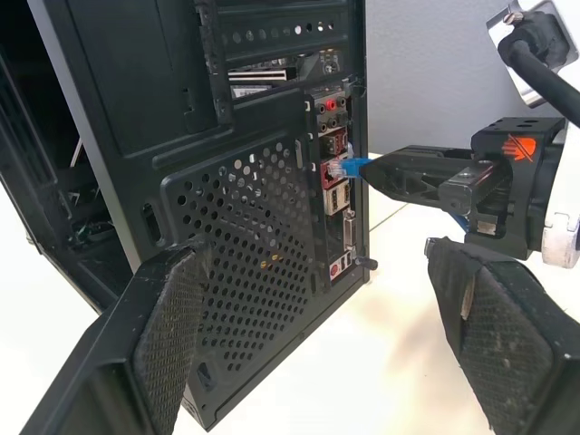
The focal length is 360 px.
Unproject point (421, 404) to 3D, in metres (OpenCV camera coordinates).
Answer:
(0.086, 0.121, 0.231)

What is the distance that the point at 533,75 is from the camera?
0.104 metres

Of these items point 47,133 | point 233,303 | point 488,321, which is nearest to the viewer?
point 488,321

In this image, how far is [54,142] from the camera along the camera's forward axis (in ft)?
1.202

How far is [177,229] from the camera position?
170 millimetres

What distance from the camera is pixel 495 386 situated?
0.069 m

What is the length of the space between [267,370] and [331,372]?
0.047m

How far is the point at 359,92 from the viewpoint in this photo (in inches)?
9.81

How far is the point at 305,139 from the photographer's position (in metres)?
0.221

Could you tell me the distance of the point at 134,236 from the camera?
156 millimetres

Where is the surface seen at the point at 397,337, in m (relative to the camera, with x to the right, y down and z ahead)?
(0.086, 0.094, 0.283)

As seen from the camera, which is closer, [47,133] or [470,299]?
[470,299]

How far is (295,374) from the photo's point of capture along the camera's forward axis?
0.261m

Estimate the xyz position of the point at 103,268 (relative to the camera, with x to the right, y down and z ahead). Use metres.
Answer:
(-0.187, 0.050, 0.357)

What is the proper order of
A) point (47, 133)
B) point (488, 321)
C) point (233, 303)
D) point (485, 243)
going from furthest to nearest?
point (47, 133) > point (233, 303) > point (485, 243) > point (488, 321)

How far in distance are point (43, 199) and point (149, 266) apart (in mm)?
378

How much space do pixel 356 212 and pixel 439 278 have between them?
0.640 feet

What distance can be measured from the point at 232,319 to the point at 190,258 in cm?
14.1

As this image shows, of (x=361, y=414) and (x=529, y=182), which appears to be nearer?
(x=529, y=182)

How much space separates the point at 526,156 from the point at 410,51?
49.2 centimetres

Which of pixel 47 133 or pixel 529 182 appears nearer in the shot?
pixel 529 182

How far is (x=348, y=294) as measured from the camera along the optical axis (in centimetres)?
31.1

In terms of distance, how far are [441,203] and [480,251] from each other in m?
0.069
